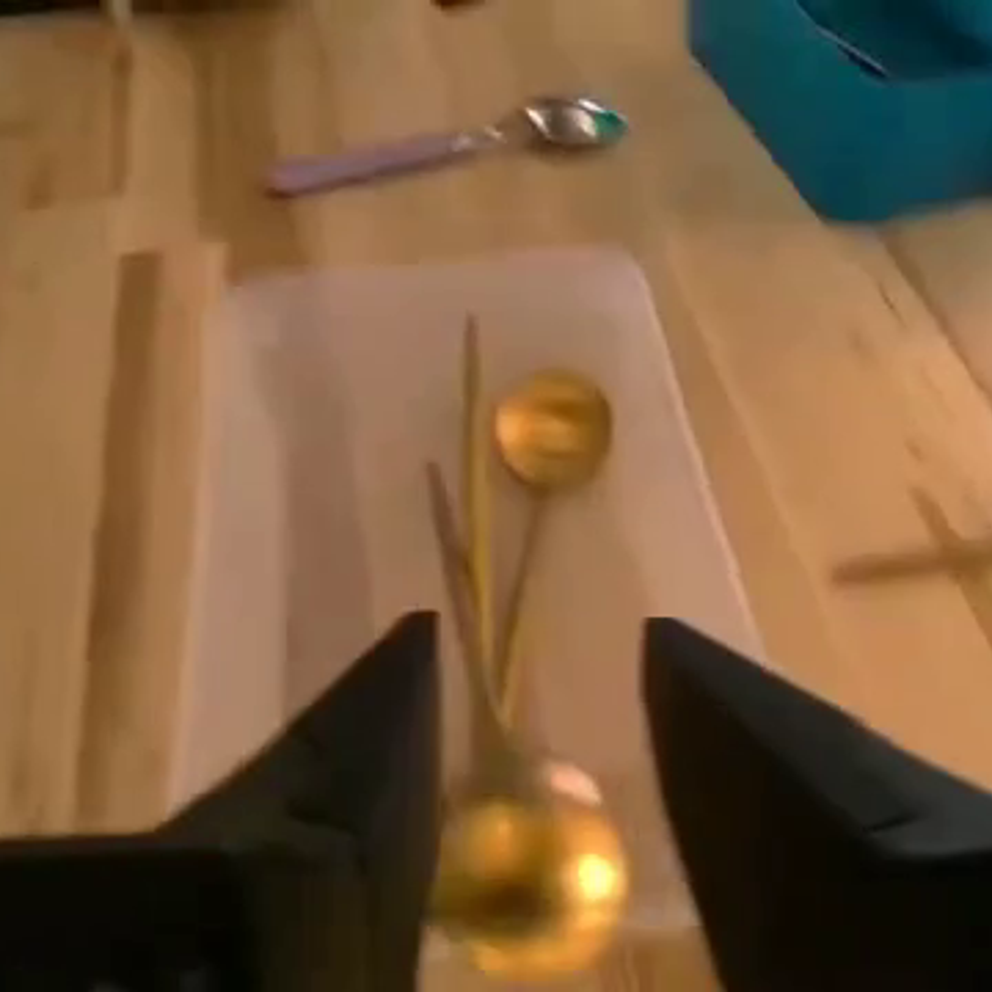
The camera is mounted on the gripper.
[request] Drag the lilac handle horizontally toward the nearest side edge of the frame. Which of its sides is at the front, right or left?
[reply] left
[request] If the gripper swept sideways toward the lilac handle, which of its sides, left or right, would the gripper reach first, as seen from the camera?
[reply] right
